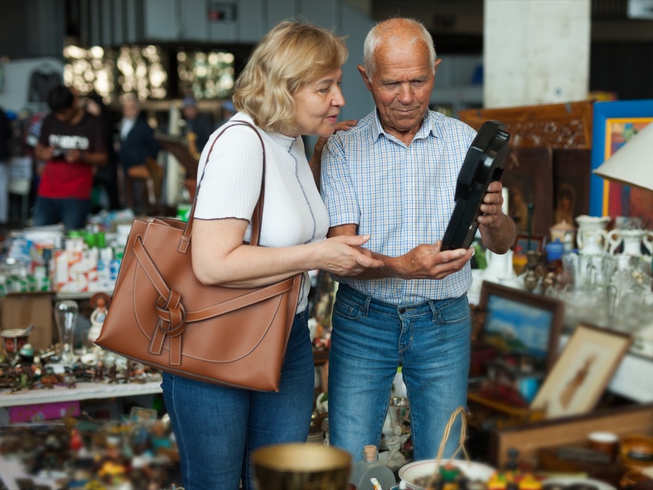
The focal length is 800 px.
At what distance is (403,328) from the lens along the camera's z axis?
197cm

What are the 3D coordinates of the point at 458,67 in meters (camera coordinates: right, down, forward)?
(1.83, -2.46, 11.06)

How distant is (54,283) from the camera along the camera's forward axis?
4.20 m

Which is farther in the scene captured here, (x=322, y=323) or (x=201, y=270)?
(x=322, y=323)

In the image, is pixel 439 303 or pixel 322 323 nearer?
pixel 439 303

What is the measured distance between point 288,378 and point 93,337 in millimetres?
1935

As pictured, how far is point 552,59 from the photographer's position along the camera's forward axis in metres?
4.12

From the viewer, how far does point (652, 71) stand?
15.6 m

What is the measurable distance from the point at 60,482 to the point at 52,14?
1344cm

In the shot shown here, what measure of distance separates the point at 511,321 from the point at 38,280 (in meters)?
3.38

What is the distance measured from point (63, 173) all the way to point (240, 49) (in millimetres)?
5617

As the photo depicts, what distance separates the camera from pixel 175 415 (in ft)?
5.73

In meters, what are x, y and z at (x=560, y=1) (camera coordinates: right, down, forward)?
(1.20, -1.24, 4.07)

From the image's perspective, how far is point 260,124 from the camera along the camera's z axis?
5.46ft

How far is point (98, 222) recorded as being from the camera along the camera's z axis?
5772 mm

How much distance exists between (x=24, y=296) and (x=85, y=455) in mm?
2770

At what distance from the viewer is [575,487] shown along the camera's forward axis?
113 centimetres

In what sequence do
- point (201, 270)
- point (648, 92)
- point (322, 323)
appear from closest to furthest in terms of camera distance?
1. point (201, 270)
2. point (322, 323)
3. point (648, 92)

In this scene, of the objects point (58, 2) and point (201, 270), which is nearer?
point (201, 270)

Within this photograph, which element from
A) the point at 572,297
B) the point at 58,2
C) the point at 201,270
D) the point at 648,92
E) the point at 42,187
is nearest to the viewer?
the point at 572,297

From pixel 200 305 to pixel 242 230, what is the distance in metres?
0.20

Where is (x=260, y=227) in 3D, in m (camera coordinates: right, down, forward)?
(-0.13, -0.04, 1.63)

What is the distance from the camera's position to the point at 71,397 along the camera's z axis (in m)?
3.01
